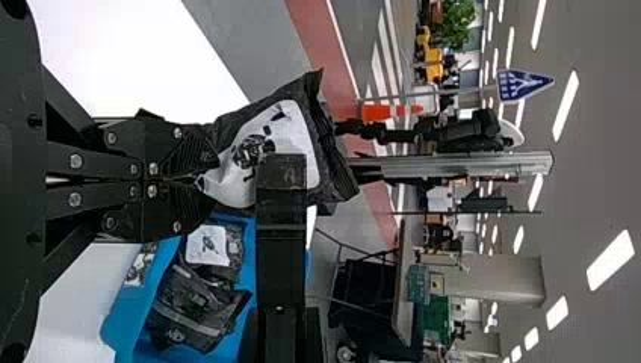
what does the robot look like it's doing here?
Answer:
It seems to be picking or placing bagged items at a bin.
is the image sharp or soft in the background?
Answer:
The background looks soft and low-res, with bright ceiling lights showing.
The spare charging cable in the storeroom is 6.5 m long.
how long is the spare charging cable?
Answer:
The spare charging cable is 6.5 m long.
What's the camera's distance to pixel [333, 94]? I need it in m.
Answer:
3.21 meters
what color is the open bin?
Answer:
Blue
